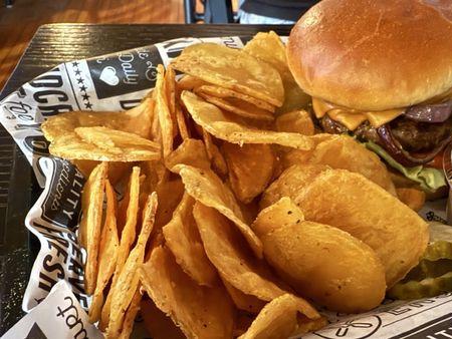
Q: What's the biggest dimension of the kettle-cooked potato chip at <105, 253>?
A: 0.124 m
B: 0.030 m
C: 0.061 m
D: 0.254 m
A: C: 0.061 m
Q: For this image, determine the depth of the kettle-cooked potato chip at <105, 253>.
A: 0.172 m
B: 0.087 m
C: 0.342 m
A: C: 0.342 m
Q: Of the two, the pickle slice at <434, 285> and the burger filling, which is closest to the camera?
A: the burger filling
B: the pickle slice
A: B: the pickle slice
